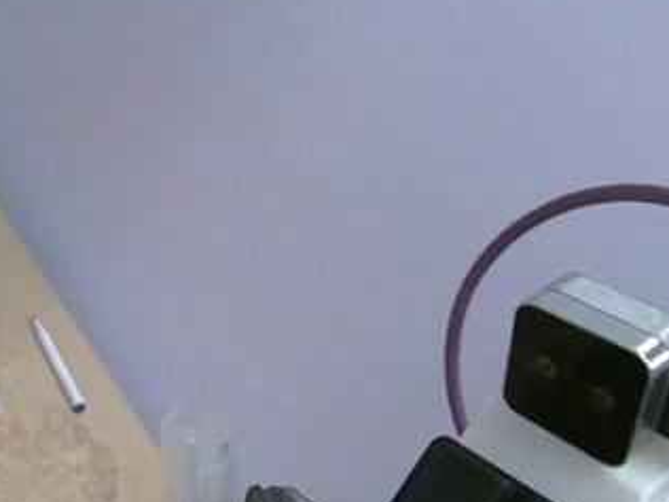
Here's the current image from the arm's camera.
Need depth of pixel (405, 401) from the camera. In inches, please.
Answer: 30.2
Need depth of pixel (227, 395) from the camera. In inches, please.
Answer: 31.2
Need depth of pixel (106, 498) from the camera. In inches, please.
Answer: 25.1
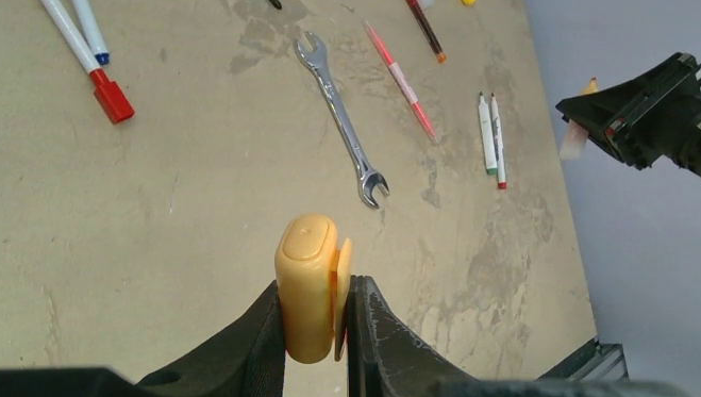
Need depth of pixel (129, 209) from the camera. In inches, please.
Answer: 11.5
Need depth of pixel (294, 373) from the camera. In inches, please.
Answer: 3.1
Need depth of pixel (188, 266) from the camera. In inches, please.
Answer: 12.2
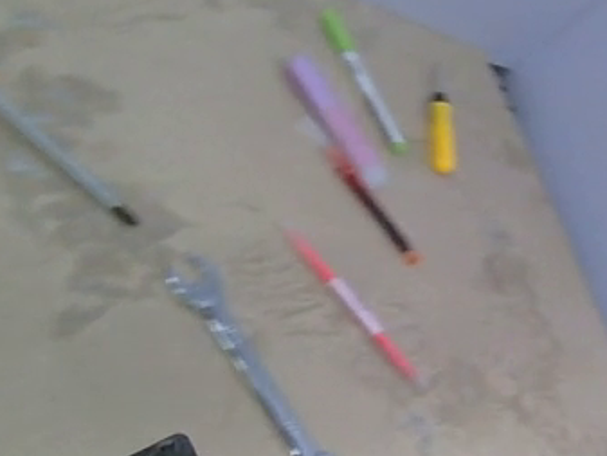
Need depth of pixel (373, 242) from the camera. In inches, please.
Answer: 23.7
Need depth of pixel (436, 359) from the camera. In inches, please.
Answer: 22.7
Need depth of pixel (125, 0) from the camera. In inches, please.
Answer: 22.4
